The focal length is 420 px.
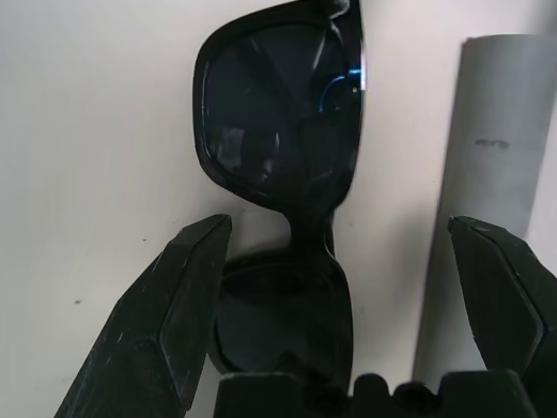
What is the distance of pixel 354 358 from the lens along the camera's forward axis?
17.8cm

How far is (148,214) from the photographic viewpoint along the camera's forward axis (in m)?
0.143

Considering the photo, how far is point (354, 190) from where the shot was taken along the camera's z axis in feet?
0.509

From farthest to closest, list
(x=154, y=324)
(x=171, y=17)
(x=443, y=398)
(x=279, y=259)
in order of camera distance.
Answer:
1. (x=279, y=259)
2. (x=171, y=17)
3. (x=154, y=324)
4. (x=443, y=398)

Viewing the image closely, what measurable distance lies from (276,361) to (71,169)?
0.308 ft

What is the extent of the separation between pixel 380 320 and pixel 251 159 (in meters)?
0.087

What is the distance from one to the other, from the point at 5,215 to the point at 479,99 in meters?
0.161

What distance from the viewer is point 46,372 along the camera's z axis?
154mm

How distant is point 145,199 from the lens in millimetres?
142

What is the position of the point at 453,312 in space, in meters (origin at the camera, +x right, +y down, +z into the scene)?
(0.067, 0.040, 0.161)

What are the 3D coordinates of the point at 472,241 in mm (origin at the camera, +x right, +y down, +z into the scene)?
(53, 9, 115)

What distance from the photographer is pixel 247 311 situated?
15.0cm

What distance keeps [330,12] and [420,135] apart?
0.055 metres

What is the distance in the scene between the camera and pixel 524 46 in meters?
0.131

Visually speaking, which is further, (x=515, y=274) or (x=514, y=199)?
(x=514, y=199)

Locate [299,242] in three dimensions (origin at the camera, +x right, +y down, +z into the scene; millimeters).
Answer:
(8, 11, 146)

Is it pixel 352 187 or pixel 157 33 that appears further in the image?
pixel 352 187

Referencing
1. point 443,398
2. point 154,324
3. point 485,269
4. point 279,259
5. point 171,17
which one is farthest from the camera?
point 279,259

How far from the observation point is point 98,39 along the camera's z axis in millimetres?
125

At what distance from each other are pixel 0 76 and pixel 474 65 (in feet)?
0.492

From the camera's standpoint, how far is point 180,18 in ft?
0.417

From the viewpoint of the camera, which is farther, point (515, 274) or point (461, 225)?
point (461, 225)
